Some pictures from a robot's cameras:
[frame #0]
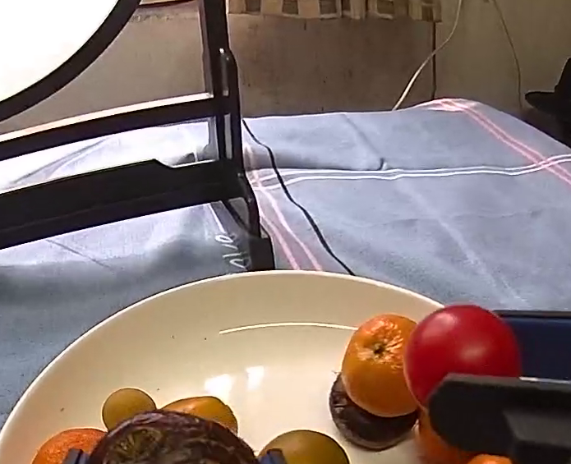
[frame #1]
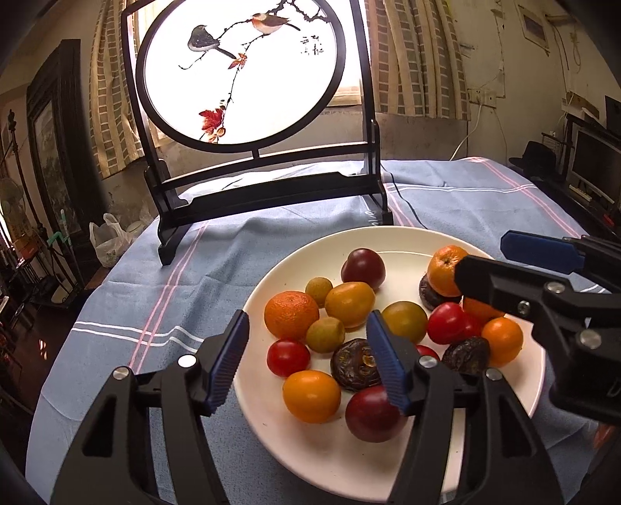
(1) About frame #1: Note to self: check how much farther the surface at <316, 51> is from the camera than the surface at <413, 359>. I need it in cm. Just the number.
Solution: 16.0
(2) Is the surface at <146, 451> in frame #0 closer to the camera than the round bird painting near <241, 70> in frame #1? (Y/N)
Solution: Y
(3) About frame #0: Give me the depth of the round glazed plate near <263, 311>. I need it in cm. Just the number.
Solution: 27.5
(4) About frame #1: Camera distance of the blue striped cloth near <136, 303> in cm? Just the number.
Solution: 25.0
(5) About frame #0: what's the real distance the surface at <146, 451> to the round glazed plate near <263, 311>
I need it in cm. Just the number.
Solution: 18.1
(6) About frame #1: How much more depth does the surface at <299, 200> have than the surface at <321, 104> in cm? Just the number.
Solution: 7.2
